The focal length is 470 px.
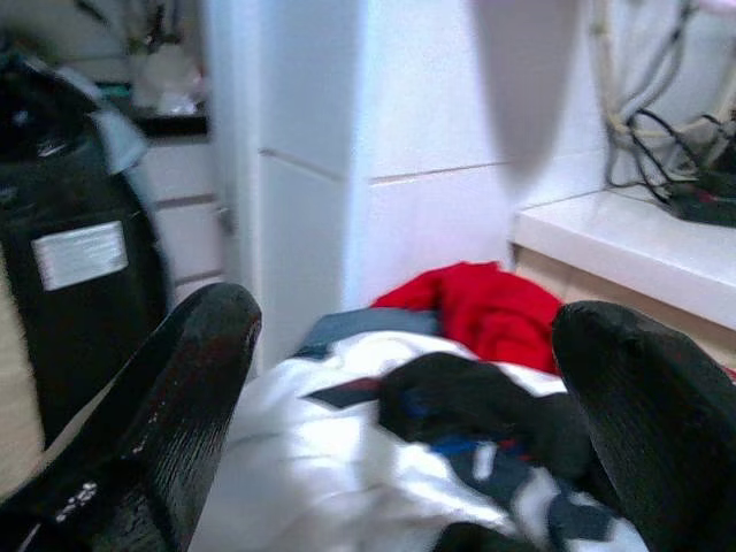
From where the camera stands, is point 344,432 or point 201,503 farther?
point 344,432

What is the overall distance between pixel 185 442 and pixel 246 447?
190 millimetres

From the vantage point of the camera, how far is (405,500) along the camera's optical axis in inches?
8.59

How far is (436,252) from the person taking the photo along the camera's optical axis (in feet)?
1.355

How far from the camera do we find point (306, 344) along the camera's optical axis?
0.318 meters

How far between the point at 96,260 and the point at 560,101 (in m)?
0.468

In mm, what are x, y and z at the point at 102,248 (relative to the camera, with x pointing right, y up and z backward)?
(-245, 20, -435)

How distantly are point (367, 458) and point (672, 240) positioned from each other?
384 mm

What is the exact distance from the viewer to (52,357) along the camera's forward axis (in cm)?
43.1

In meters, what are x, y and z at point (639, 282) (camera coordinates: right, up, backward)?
(0.241, -0.010, -0.405)

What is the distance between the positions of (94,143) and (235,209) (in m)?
0.134

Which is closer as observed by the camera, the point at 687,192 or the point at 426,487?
the point at 426,487

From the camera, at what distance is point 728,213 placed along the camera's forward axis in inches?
19.57

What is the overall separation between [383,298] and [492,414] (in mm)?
168

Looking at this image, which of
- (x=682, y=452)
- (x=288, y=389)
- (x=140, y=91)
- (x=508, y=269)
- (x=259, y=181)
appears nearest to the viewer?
(x=682, y=452)

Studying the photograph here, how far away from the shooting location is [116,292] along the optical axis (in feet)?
1.497

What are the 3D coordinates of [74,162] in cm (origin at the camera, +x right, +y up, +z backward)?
(-25.1, 9.3, -40.2)

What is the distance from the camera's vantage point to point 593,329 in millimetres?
85

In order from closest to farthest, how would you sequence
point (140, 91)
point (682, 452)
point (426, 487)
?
point (682, 452) → point (426, 487) → point (140, 91)

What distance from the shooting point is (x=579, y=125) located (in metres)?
0.495

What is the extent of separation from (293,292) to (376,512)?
22.5cm

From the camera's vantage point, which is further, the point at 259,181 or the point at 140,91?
the point at 140,91

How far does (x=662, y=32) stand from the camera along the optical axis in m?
0.518
